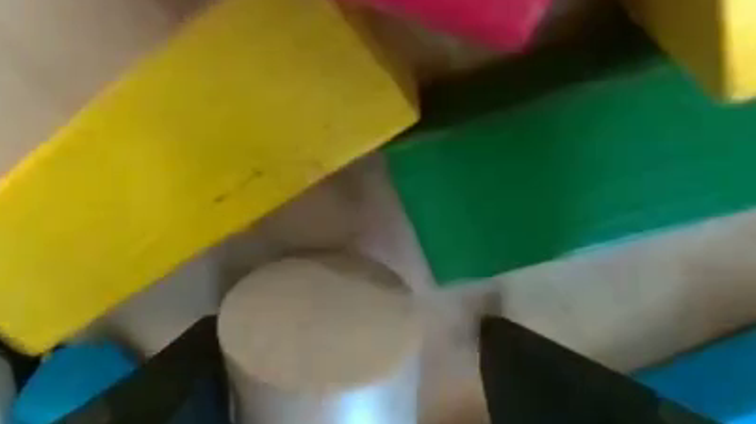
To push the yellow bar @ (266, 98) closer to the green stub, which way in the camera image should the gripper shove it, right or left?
right
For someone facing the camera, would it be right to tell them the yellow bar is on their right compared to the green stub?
yes
